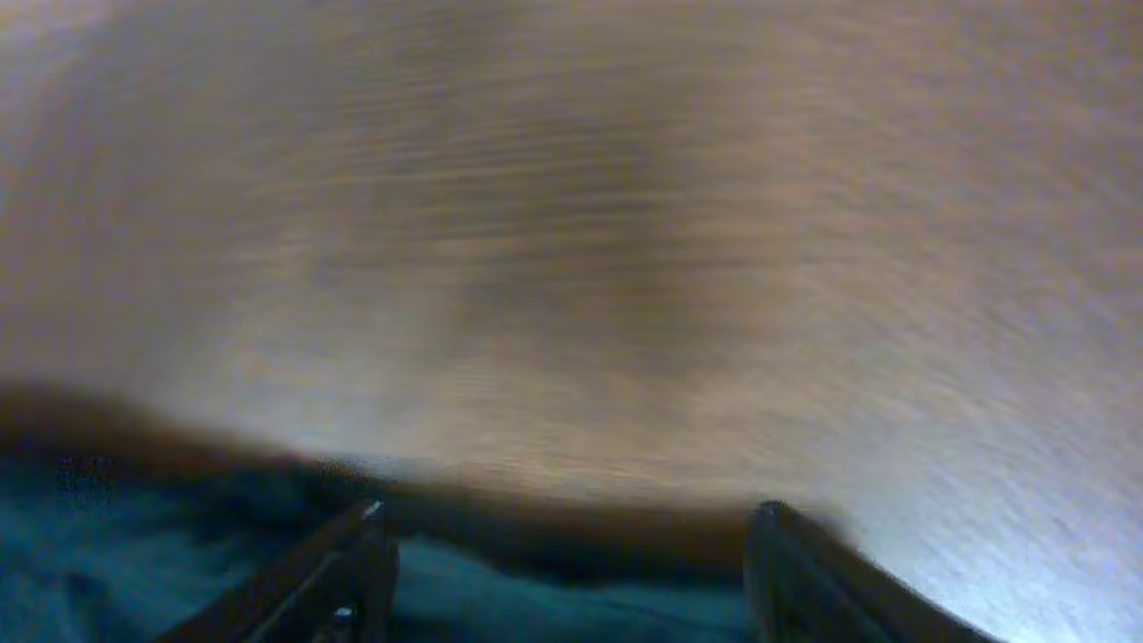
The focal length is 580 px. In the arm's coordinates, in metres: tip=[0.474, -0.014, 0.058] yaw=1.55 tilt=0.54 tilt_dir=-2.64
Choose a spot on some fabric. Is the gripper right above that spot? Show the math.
Fabric: pixel (125, 552)
Spot straight below the gripper: (635, 456)
Error right in the image ≈ -0.192 m
Error up in the image ≈ -0.050 m
Image right, in the arm's axes = (cos(yaw), sin(yaw)) = (cos(1.55), sin(1.55)) = (0.021, 1.000)
Image up, in the arm's axes = (-sin(yaw), cos(yaw)) = (-1.000, 0.021)
Move = error right × image right + error up × image up = -0.192 × (0.021, 1.000) + (-0.050) × (-1.000, 0.021) = (0.046, -0.193) m
Goal = tip + move = (0.474, -0.014) + (0.046, -0.193) = (0.520, -0.207) m
Distance to move = √(0.046² + (-0.193)²) = 0.198 m
Lined up (within 0.02 m)? 0.198 ≥ 0.02, so no
